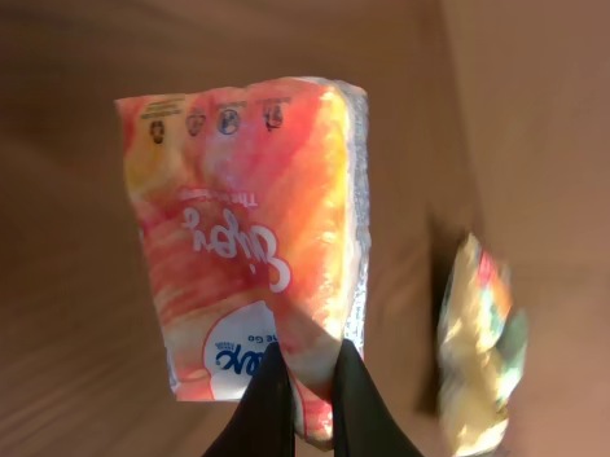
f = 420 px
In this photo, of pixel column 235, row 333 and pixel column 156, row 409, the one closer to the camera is pixel column 235, row 333.
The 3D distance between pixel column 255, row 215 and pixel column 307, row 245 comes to 1.1 cm.
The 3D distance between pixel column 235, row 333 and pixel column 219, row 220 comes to 2.7 cm.
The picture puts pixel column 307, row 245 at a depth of 7.8 cm.
